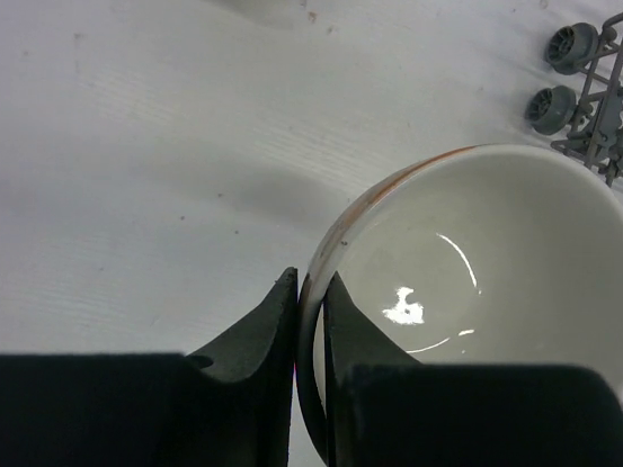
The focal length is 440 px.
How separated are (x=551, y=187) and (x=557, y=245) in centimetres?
2.8

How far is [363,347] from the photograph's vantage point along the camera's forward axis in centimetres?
8.5

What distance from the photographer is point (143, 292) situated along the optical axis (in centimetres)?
28.5

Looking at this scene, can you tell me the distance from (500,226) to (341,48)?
0.609ft

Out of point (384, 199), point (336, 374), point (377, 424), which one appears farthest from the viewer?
point (384, 199)

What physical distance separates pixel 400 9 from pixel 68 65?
215 mm

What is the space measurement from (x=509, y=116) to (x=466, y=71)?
48mm

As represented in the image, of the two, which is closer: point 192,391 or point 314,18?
point 192,391

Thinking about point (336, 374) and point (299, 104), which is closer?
point (336, 374)

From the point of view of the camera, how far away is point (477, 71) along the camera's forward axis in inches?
12.38

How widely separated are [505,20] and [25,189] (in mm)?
342

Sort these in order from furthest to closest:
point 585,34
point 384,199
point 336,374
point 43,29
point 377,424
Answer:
point 585,34 > point 43,29 > point 384,199 > point 336,374 > point 377,424

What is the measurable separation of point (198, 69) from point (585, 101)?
0.257m

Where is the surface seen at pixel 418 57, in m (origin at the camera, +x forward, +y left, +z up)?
(0.304, -0.076, 0.124)

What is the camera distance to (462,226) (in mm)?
170

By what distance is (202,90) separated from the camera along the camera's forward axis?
0.915 feet

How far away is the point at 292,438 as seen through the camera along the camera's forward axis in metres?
0.315

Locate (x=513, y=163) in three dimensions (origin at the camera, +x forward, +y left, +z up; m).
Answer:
(0.125, -0.059, 0.020)

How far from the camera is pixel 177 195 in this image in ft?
0.928

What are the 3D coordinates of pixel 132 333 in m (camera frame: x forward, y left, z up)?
(0.286, 0.114, -0.064)

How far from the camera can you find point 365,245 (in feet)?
0.557

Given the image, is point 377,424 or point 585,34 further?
point 585,34

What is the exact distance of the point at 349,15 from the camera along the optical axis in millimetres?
292
